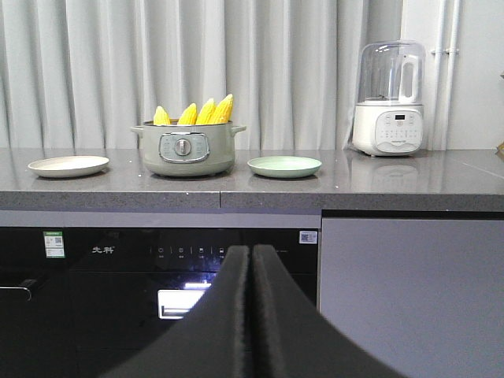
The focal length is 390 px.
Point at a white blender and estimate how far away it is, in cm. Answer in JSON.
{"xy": [387, 103], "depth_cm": 127.2}
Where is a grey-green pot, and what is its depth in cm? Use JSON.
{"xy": [187, 150], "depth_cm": 94.2}
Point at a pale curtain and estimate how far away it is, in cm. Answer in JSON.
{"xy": [79, 71], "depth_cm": 147.3}
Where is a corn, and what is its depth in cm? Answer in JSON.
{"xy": [207, 112], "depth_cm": 111.6}
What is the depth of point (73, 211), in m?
0.906
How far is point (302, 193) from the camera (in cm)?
86.8
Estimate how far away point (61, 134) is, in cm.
153.4
